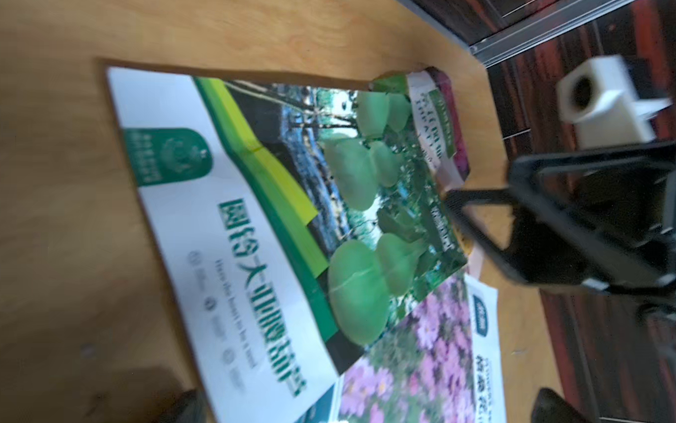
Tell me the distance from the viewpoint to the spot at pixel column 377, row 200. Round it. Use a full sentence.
Relative to the camera, the spot at pixel column 377, row 200 sits at a depth of 0.17 m.
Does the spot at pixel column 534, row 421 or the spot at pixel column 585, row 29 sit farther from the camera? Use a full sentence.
Between the spot at pixel column 534, row 421 and the spot at pixel column 585, row 29, the object deeper in the scene is the spot at pixel column 585, row 29.
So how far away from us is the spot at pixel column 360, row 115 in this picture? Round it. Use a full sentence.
The depth of the spot at pixel column 360, row 115 is 0.19 m.
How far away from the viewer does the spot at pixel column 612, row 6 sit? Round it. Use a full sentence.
The spot at pixel column 612, row 6 lies at roughly 0.43 m from the camera.
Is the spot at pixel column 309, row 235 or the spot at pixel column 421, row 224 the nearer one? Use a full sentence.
In the depth comparison of the spot at pixel column 309, row 235 and the spot at pixel column 421, row 224, the closer one is the spot at pixel column 309, row 235.
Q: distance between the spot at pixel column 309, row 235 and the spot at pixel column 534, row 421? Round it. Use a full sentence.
The distance separating the spot at pixel column 309, row 235 and the spot at pixel column 534, row 421 is roughly 0.09 m.
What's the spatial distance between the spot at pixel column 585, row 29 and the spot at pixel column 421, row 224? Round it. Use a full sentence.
The distance of the spot at pixel column 585, row 29 from the spot at pixel column 421, row 224 is about 0.48 m.
